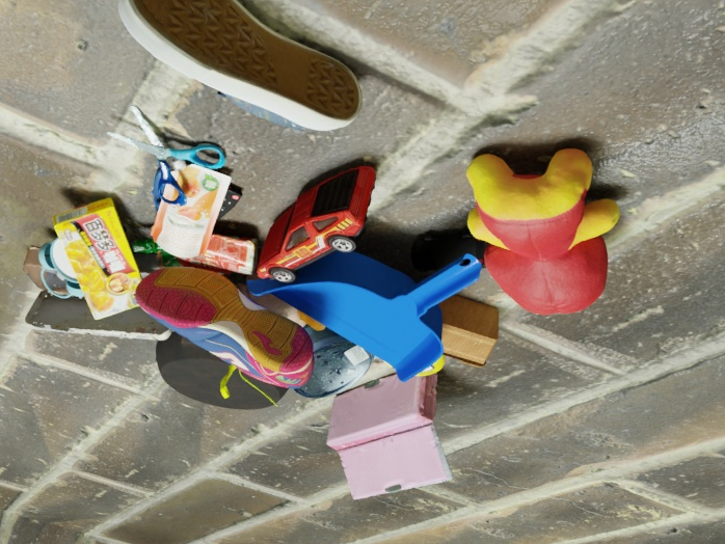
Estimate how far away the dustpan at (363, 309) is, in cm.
109.5
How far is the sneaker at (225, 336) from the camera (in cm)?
117.1
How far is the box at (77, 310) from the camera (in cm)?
128.5
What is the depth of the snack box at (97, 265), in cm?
117.8
